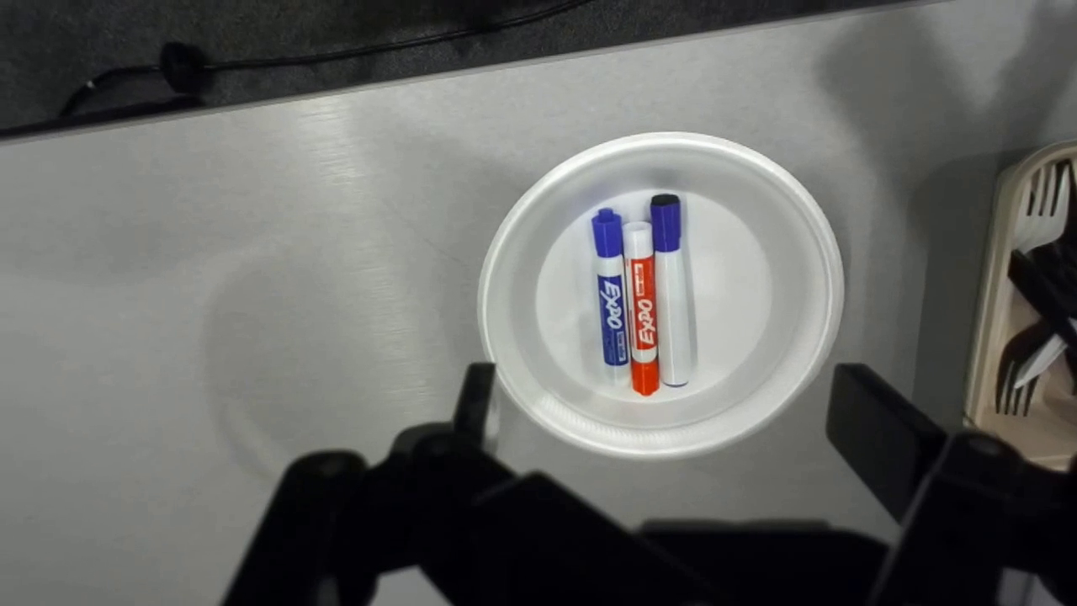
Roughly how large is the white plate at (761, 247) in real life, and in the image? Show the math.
True size ≈ 22.2 cm
Opposite edges: (479, 295), (843, 295)
Apparent size = 843 − 479 = 364 px
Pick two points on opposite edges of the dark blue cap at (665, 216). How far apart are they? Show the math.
True size ≈ 3.4 cm
Opposite edges: (665, 193), (667, 251)
Apparent size = √((667 − 665)² + (251 − 193)²) = 58 px
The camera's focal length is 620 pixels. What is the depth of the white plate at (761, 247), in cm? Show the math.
Distance = focal length × true size ÷ apparent size = 620 × 22.2 ÷ 364 = 37.8 cm
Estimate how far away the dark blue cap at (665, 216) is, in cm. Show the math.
Distance = focal length × true size ÷ apparent size = 620 × 3.4 ÷ 58 = 36.3 cm
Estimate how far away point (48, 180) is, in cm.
38.2
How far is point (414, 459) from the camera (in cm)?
11.3
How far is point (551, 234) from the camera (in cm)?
38.2
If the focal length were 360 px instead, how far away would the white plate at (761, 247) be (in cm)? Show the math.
Distance = focal length × true size ÷ apparent size = 360 × 22.2 ÷ 364 = 22.0 cm
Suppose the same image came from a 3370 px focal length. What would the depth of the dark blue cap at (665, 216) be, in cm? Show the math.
Distance = focal length × true size ÷ apparent size = 3370 × 3.4 ÷ 58 = 197.6 cm
